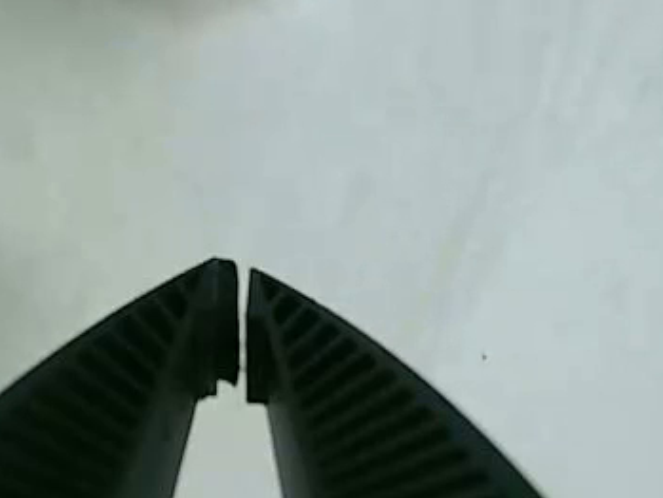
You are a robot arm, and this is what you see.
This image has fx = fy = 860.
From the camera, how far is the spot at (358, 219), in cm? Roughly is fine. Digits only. 19
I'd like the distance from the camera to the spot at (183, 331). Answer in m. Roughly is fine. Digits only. 0.11
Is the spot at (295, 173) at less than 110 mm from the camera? nope
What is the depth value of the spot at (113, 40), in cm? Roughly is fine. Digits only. 17
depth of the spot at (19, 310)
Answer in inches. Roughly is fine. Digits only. 7
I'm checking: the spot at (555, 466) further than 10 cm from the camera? yep
